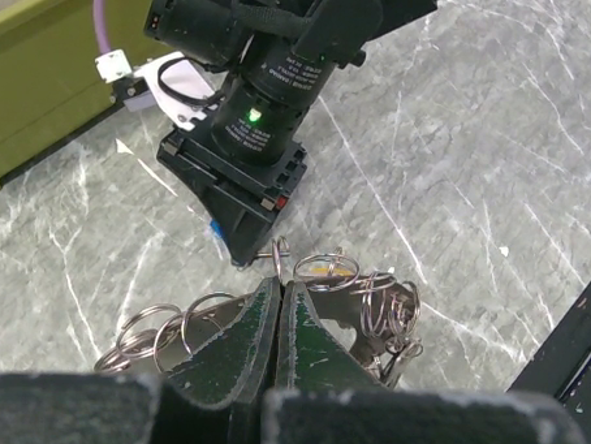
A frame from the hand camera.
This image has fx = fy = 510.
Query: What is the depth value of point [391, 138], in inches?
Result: 20.6 inches
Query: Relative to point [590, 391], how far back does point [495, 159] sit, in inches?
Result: 4.4 inches
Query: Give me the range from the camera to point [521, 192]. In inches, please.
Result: 19.2 inches
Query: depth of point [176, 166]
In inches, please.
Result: 14.9 inches
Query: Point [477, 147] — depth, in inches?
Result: 20.3 inches
